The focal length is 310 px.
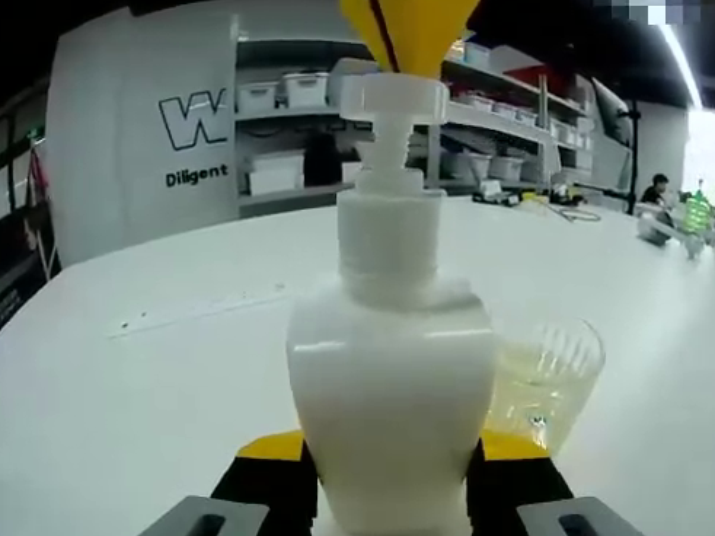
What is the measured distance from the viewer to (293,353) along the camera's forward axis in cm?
7.2

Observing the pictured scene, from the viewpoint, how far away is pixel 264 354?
0.881ft

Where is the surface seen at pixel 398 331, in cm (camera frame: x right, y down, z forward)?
(1.0, 1.5, 7.3)

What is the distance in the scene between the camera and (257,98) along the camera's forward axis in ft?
6.153

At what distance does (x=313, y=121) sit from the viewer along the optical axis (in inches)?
100.12

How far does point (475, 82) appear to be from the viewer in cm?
267.0

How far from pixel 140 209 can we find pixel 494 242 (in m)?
2.655

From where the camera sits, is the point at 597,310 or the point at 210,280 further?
the point at 210,280

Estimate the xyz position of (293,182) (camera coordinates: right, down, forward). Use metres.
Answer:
(-0.465, -0.612, 2.130)

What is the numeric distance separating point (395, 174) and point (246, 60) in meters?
2.626

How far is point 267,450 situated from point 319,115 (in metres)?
2.753

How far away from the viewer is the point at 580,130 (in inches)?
125.42

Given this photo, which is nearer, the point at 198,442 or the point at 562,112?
the point at 198,442

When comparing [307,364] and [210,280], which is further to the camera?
[210,280]

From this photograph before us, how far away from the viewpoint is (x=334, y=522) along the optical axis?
0.120 m

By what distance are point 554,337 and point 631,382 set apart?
14.9 centimetres

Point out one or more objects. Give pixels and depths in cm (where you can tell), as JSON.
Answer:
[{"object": "large white round table", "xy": [96, 401]}, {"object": "big logo", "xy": [191, 120], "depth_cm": 210.4}]

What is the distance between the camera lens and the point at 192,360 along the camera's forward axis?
10.21 inches
